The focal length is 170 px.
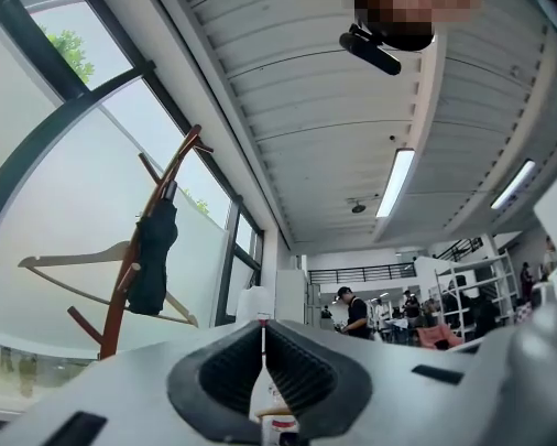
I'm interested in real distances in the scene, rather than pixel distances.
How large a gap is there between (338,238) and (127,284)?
3942 millimetres

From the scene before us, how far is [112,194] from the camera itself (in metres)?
0.670

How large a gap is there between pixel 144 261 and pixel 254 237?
100.48 inches

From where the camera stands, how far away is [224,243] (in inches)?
68.82

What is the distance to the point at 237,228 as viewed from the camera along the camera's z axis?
195.5 cm

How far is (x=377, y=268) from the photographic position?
5.264m

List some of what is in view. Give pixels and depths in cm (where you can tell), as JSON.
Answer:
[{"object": "wooden hanger", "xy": [72, 264]}, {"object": "umbrella", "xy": [151, 258], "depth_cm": 26.2}]

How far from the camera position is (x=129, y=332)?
605mm

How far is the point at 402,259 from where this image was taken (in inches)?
201.70

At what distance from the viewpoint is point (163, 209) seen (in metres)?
0.324

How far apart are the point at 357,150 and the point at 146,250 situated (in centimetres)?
231.0

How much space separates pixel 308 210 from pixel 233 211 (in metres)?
1.477

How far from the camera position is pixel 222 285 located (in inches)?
59.54

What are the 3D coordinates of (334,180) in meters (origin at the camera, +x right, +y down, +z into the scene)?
(0.814, -0.630, 2.374)

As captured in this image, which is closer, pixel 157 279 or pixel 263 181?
pixel 157 279

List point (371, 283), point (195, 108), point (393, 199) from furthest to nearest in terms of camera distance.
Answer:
point (371, 283) > point (393, 199) > point (195, 108)

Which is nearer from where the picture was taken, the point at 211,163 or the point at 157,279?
the point at 157,279

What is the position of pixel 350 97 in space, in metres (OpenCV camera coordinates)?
(0.744, -1.269, 1.429)
